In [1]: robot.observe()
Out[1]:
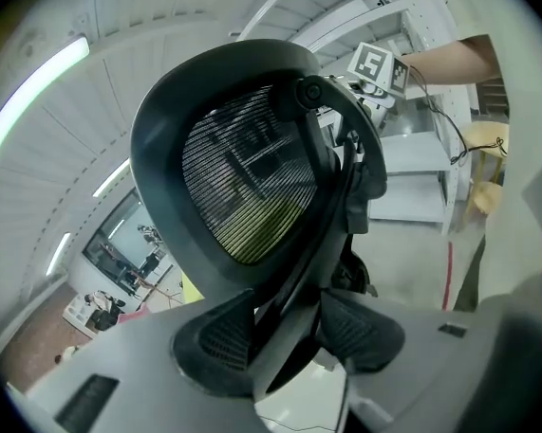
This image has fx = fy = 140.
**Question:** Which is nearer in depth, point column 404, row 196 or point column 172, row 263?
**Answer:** Should be point column 404, row 196.

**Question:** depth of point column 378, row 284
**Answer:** Somewhere near 79.2 cm.

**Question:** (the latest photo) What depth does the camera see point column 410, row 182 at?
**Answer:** Estimated at 99.2 cm.

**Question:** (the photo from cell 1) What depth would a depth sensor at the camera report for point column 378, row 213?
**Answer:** It's 113.6 cm away.

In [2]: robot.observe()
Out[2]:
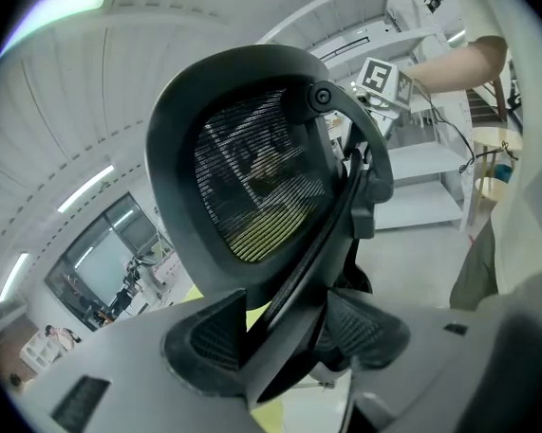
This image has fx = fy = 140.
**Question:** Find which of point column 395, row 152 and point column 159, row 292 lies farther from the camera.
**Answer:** That's point column 159, row 292.

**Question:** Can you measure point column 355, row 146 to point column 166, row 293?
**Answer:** The distance is about 417.8 cm.

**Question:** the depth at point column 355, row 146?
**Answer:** About 27.3 cm from the camera.

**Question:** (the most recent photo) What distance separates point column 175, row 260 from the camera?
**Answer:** Somewhere near 355.2 cm.

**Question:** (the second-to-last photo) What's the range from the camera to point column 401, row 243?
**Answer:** 86.6 cm or so.

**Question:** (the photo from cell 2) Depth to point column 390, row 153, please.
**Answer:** Its depth is about 106.4 cm.

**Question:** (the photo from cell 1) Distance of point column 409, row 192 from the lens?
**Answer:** Its depth is about 97.5 cm.

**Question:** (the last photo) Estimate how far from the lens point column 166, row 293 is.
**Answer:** Estimated at 278.7 cm.

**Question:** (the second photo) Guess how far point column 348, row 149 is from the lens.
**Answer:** About 27.7 cm from the camera.

